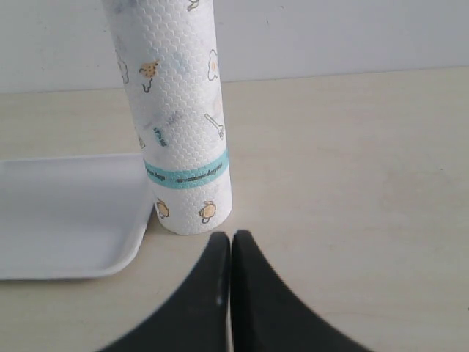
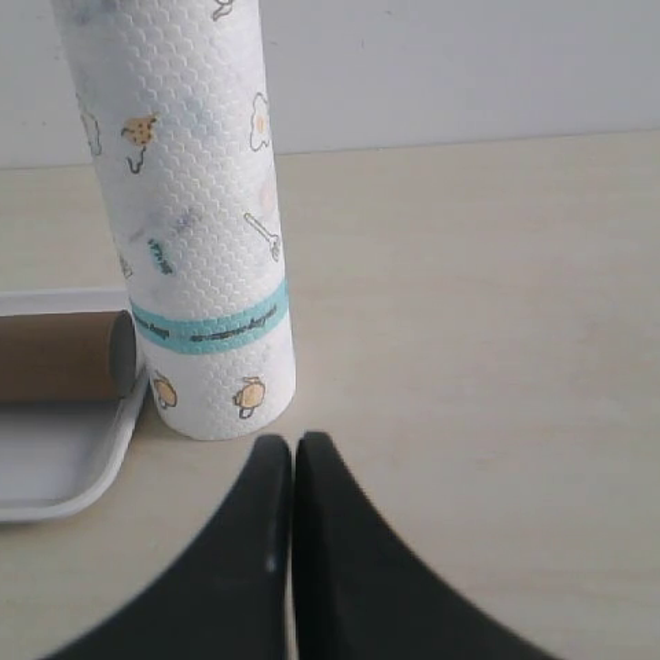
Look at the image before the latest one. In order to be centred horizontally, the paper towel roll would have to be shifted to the right.
